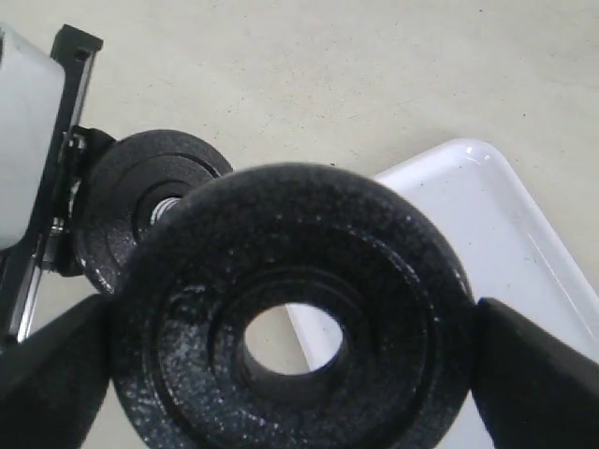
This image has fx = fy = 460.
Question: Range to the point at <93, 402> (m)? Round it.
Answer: approximately 0.10 meters

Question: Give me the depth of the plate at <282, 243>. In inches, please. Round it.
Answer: approximately 4 inches

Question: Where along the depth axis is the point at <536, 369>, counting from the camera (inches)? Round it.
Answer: approximately 4 inches

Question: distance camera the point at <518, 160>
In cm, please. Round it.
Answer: approximately 36 centimeters

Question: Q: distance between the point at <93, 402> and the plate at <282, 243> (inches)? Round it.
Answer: approximately 2 inches

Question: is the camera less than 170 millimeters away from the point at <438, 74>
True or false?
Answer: false

